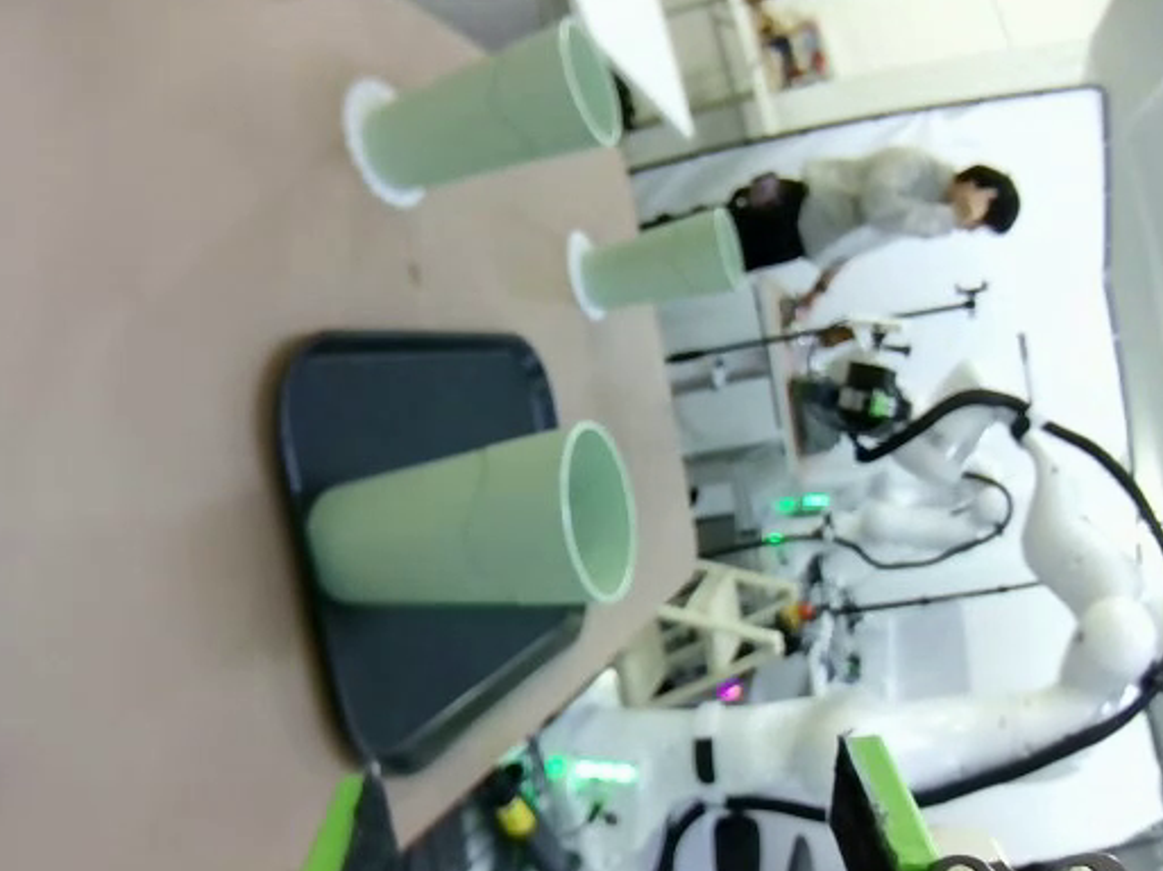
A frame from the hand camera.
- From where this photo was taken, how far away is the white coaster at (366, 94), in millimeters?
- about 534 mm
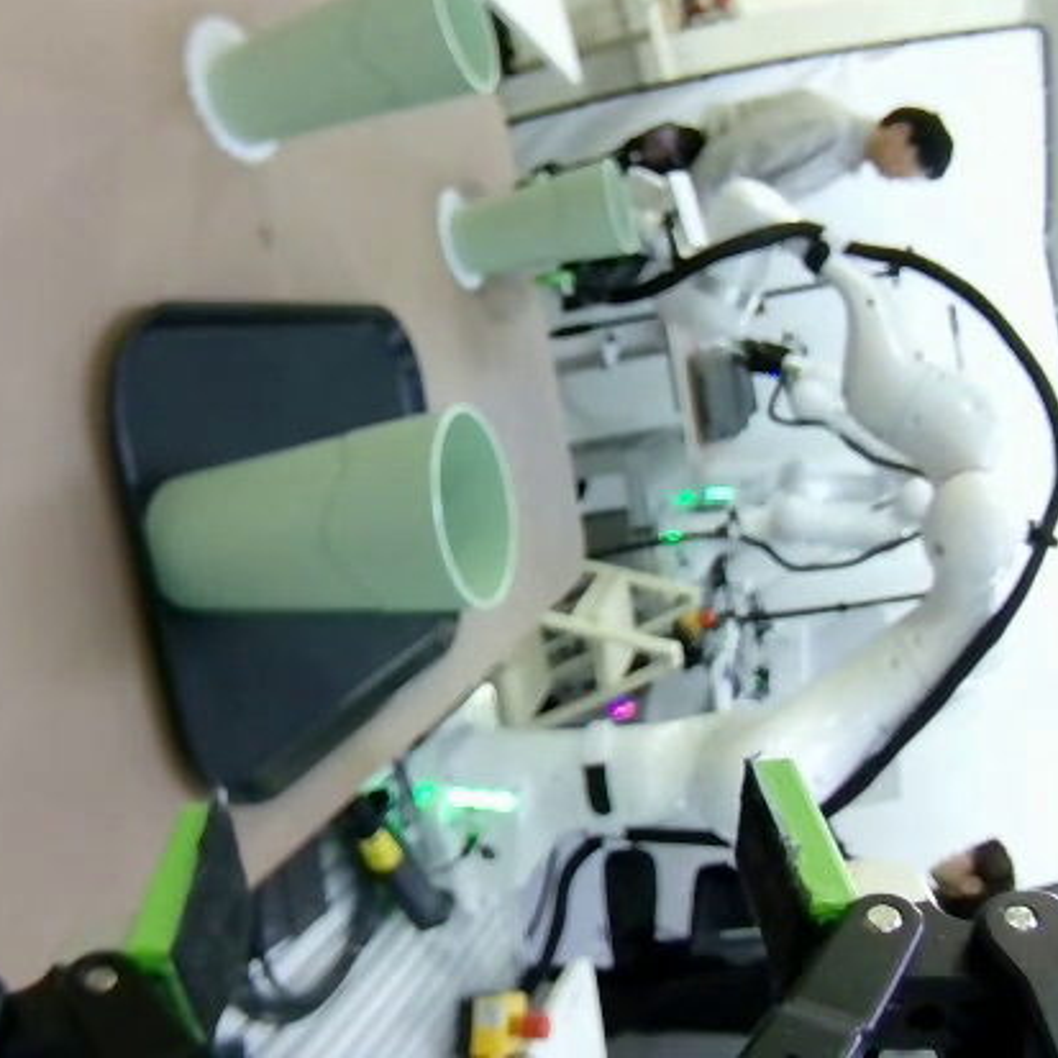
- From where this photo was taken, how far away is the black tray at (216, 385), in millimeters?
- about 503 mm
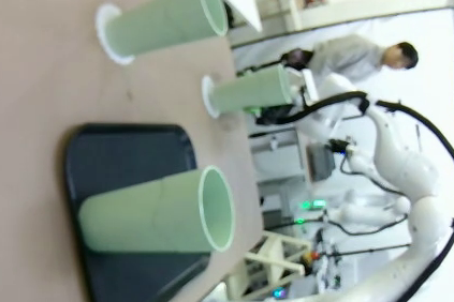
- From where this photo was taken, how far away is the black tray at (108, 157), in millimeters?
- about 503 mm
